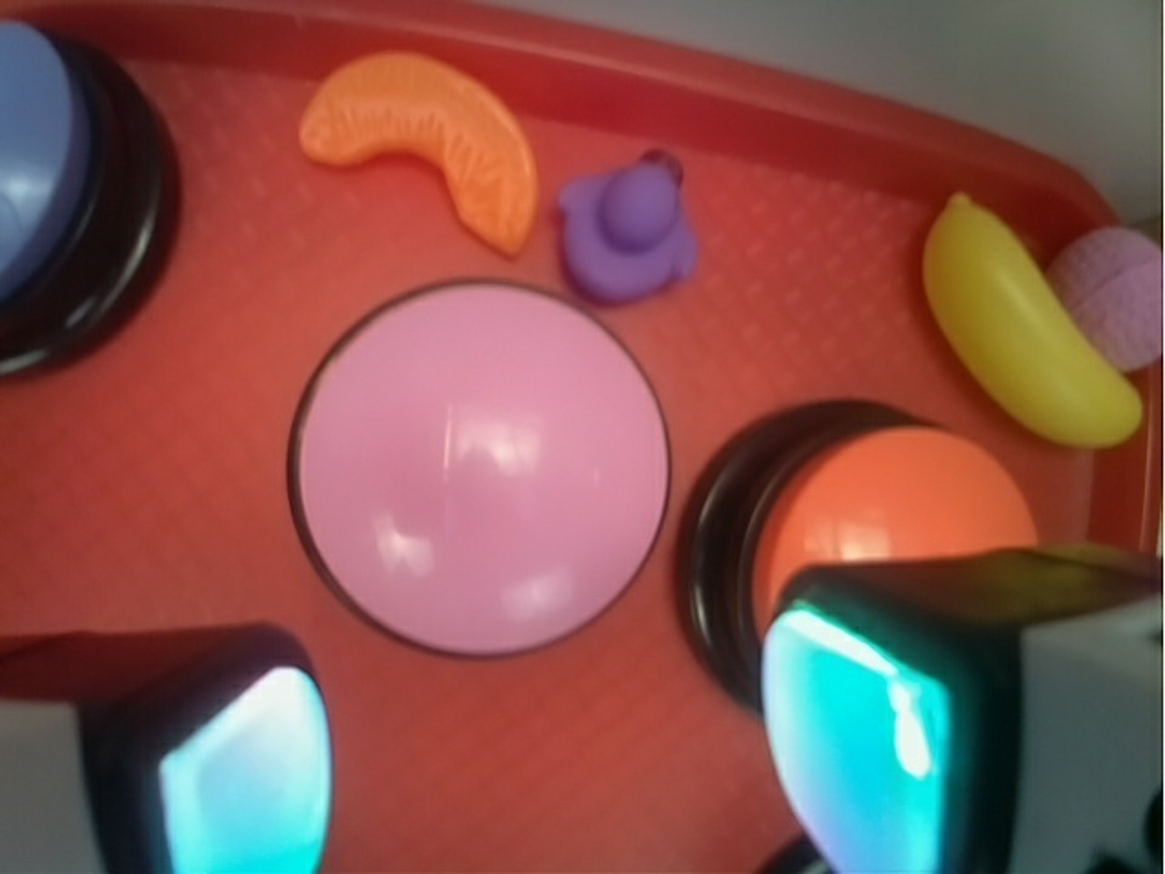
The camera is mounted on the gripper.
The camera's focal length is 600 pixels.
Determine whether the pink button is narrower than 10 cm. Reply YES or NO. YES
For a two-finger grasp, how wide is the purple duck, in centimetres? 2.9 cm
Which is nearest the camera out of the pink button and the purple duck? The pink button
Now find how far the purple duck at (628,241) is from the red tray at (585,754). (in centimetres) 12.5 cm
